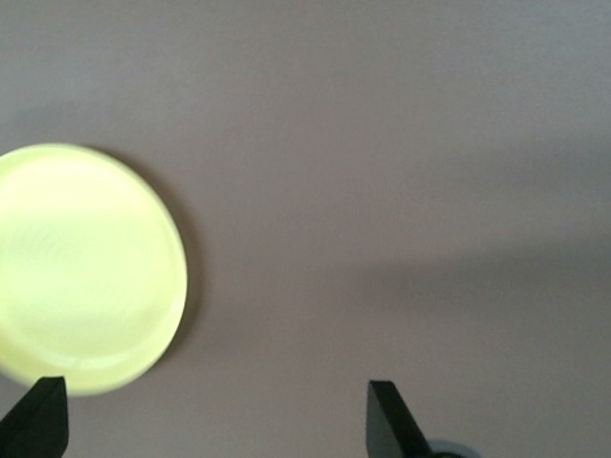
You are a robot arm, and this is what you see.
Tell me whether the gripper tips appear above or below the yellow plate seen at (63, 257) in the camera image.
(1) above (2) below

(2) below

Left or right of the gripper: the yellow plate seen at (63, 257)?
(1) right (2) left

(2) left

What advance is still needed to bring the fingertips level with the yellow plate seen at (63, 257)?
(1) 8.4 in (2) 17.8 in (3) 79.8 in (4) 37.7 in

(1) 8.4 in

